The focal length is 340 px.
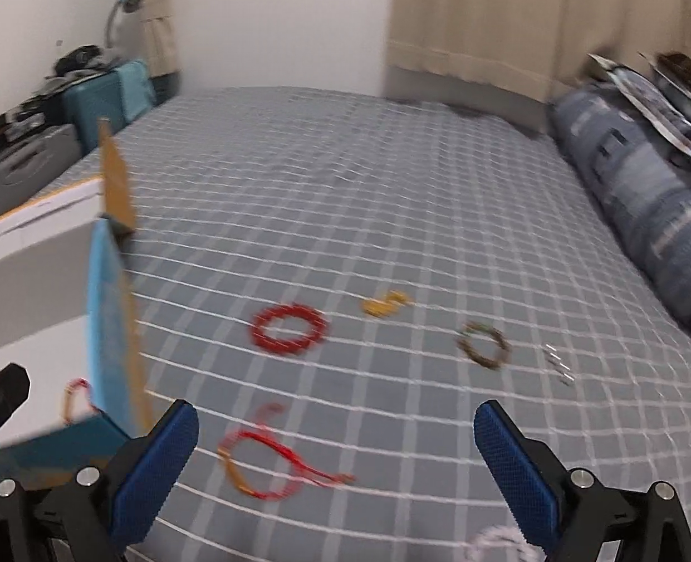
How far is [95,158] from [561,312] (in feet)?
3.863

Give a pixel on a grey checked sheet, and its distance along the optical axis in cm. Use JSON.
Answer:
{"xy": [386, 198], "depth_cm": 62.2}

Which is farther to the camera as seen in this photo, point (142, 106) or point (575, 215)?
point (142, 106)

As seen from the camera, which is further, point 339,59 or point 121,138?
point 339,59

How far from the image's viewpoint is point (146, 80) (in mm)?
983

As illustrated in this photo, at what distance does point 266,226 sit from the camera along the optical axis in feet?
1.684

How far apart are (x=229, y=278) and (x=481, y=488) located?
362mm

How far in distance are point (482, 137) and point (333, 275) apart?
0.754 m

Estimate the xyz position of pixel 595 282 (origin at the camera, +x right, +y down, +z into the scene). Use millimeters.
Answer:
(425, -8, 472)

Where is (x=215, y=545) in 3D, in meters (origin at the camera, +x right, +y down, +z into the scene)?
(-0.095, 0.191, 0.182)

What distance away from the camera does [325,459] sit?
0.250 meters

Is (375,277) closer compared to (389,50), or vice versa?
(375,277)

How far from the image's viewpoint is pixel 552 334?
14.61 inches

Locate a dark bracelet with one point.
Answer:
(484, 346)

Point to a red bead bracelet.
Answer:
(288, 329)

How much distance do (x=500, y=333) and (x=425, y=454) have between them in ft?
0.588

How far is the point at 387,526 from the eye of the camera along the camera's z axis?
0.683 ft

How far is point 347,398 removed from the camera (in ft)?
0.970

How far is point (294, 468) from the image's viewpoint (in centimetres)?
24.2

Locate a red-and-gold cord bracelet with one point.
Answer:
(269,468)

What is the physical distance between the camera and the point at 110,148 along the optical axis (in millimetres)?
343
